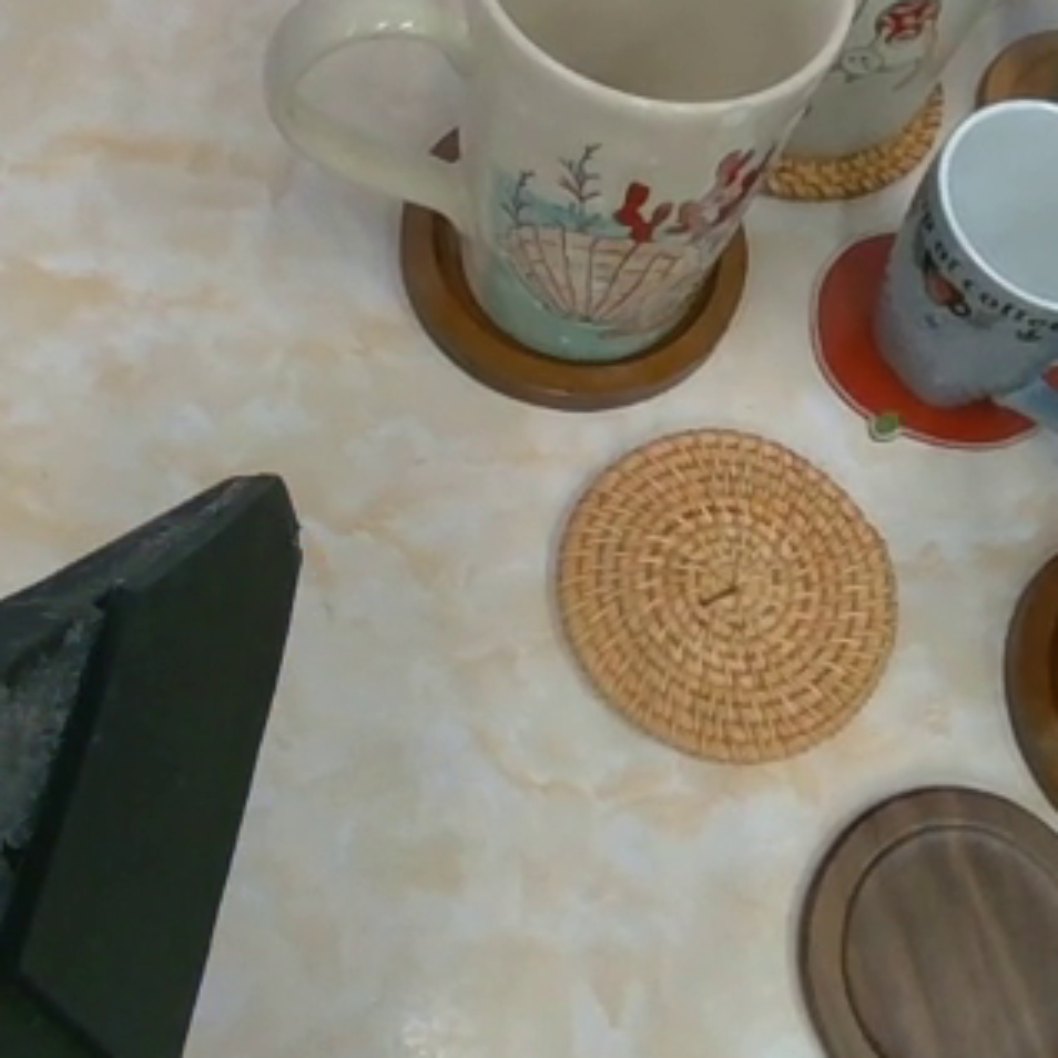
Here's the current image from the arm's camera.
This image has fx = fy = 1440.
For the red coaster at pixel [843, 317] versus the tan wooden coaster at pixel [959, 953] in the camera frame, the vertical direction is up.
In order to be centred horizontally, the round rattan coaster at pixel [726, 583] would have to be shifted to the left.
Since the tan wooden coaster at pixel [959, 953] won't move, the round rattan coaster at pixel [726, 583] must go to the right in the image to meet it.
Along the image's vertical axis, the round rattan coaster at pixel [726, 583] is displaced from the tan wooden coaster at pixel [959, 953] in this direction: up.
